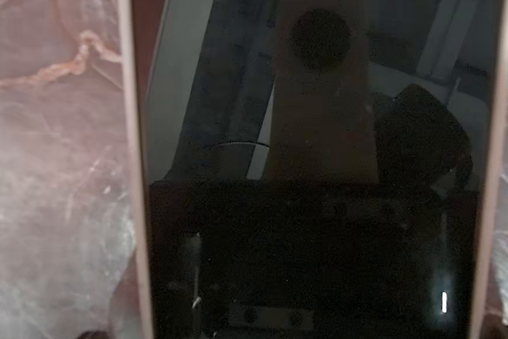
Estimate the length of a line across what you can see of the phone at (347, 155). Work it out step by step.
True size ≈ 7.6 cm
Edges: (131, 156), (500, 155)
Size in pixels = √((500 − 131)² + (156 − 155)²) = 369 px
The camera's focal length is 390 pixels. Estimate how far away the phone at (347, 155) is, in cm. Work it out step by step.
Distance from the camera = focal length × true size ÷ size in pixels = 390 × 7.6 ÷ 369 = 8.0 cm
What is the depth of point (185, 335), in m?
0.089
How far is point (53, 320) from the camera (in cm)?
10.0
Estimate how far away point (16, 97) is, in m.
0.090
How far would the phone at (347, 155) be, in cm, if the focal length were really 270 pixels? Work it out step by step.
Distance from the camera = focal length × true size ÷ size in pixels = 270 × 7.6 ÷ 369 = 5.6 cm
